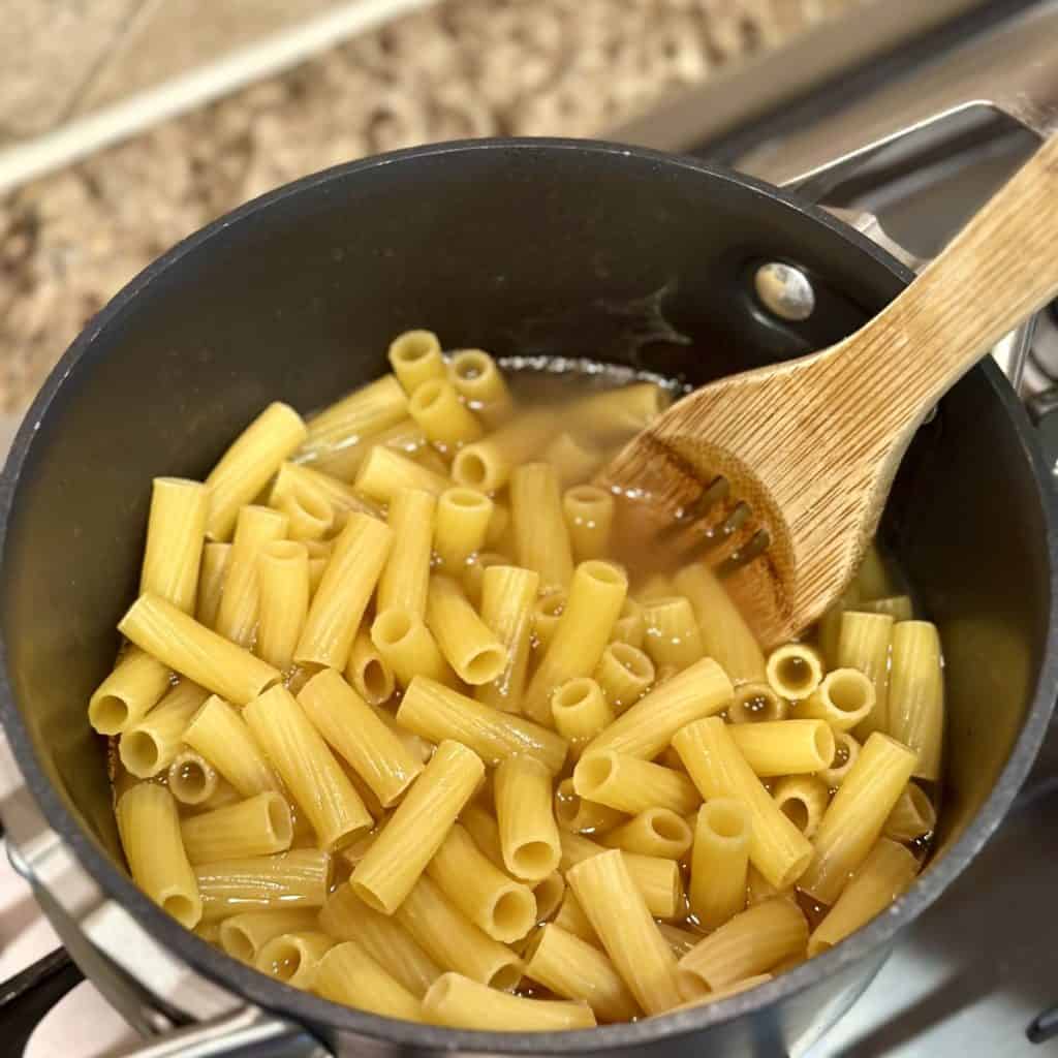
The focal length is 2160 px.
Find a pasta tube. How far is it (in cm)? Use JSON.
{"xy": [416, 829], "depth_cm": 49.3}
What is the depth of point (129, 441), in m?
0.531
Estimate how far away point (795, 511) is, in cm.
52.7
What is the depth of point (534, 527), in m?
0.559
